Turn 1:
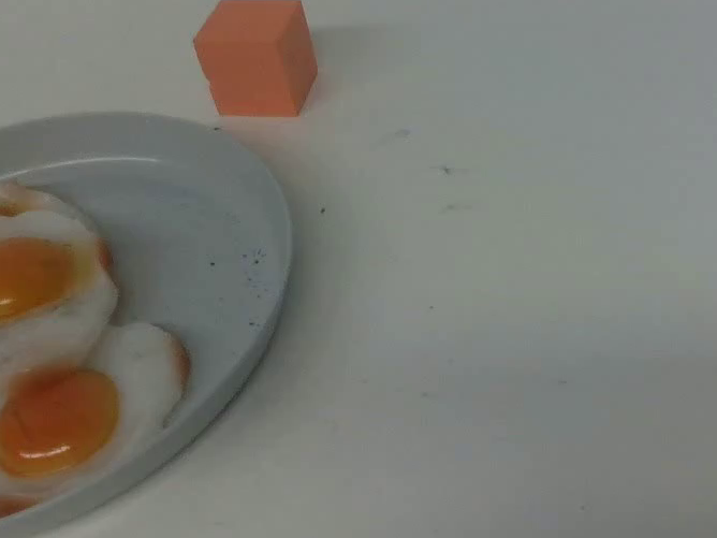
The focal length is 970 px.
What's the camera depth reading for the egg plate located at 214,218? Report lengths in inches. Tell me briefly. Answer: Close to 14.7 inches.
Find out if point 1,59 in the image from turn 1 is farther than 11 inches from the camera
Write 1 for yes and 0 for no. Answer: 1
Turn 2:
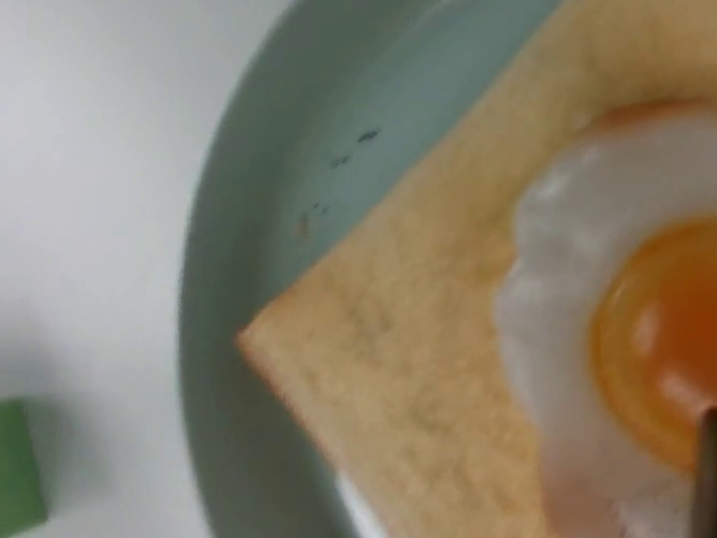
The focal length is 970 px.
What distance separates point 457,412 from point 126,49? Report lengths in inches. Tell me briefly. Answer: That's roughly 4.6 inches.
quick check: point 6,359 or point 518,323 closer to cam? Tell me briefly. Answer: Closer: point 518,323
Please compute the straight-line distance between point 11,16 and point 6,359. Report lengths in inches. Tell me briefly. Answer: It comes to 3.4 inches.
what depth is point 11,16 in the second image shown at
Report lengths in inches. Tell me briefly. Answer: I'd estimate 9.8 inches.
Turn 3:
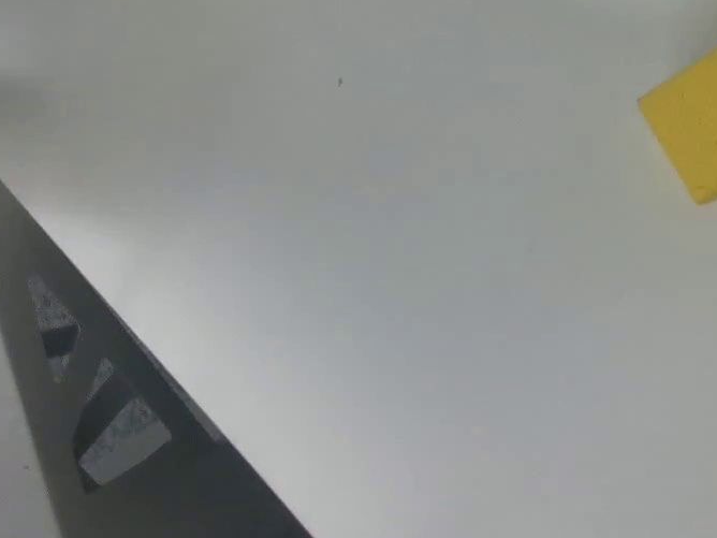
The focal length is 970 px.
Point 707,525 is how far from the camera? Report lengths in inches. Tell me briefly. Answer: Close to 11.8 inches.
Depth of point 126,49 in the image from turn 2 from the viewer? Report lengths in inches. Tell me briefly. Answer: Roughly 9.0 inches from the viewpoint.
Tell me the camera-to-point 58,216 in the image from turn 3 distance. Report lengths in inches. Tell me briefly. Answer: It's about 16.7 inches away.
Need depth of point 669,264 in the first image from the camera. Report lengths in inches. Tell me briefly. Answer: Around 12.5 inches.
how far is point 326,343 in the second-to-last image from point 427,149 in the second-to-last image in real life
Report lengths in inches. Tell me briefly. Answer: Best guess: 1.6 inches.
